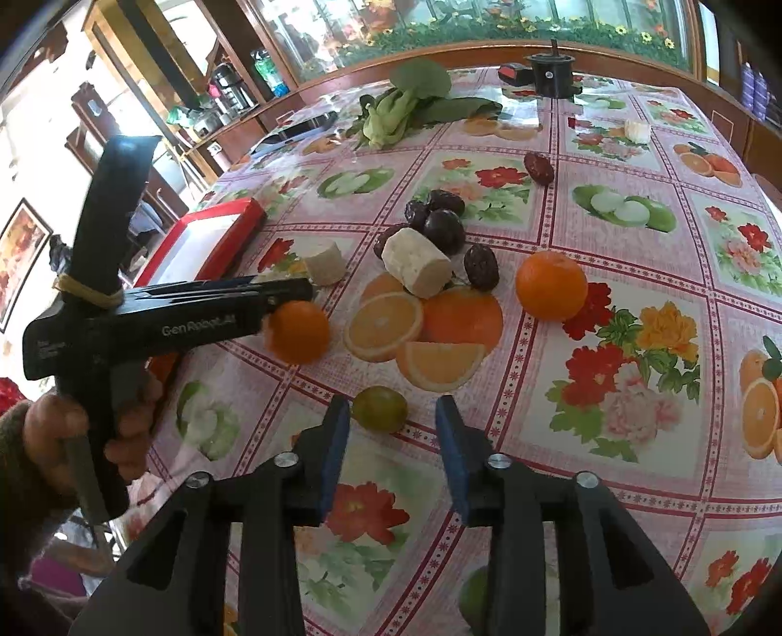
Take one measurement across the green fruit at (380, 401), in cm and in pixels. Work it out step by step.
Physical size ≈ 2.1 cm
Endpoints: (377, 431), (382, 386)
Size in the image = √((382 - 377)² + (431 - 386)²) = 45 px
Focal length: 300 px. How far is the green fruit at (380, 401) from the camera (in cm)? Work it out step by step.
Depth = focal length · physical size / size in the image = 300 · 2.1 / 45 = 14.0 cm
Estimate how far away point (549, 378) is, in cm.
12.5
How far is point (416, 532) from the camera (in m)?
0.11
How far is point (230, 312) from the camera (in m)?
0.12
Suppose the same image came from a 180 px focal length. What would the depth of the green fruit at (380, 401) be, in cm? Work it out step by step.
Depth = focal length · physical size / size in the image = 180 · 2.1 / 45 = 8.4 cm
